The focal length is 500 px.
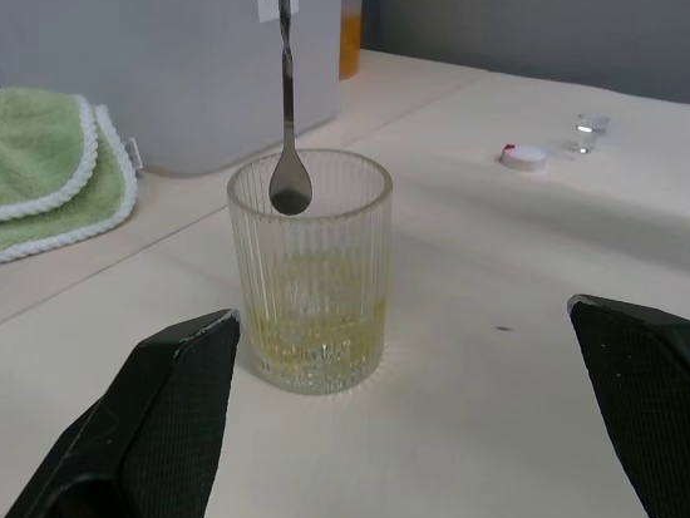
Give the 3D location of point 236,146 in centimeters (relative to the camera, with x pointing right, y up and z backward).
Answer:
(-9.1, 9.5, -42.2)

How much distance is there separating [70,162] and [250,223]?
0.228 m

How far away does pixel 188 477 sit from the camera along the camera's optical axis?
0.072 m

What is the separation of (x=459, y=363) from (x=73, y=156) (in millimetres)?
293

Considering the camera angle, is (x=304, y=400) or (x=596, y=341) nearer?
(x=596, y=341)

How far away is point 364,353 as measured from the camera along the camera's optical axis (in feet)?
0.732

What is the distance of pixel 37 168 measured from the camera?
342mm

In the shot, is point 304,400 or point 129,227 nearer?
point 304,400

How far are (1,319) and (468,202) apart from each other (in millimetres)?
320

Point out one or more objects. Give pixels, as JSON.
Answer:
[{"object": "small clear stopper", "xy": [592, 123]}]

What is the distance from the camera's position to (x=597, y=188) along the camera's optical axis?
0.406 m

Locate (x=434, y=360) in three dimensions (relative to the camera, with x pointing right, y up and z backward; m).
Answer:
(0.046, -0.052, -0.251)

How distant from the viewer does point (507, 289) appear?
296mm

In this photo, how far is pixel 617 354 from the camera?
8.2 cm

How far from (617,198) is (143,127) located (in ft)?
1.249

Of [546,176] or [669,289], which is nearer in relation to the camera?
[669,289]

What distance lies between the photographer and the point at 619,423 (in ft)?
0.268

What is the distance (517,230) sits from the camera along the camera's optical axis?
35.2 centimetres
